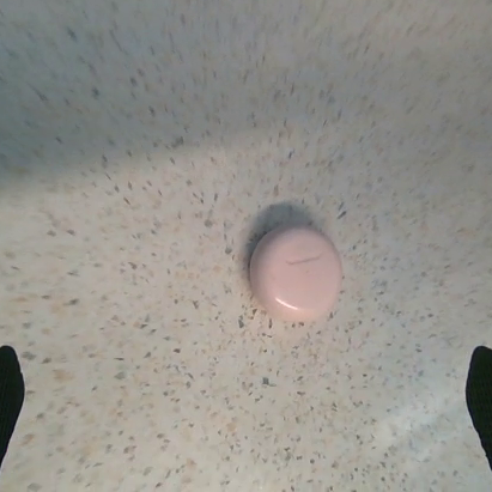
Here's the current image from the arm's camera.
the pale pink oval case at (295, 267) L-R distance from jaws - 1 in right
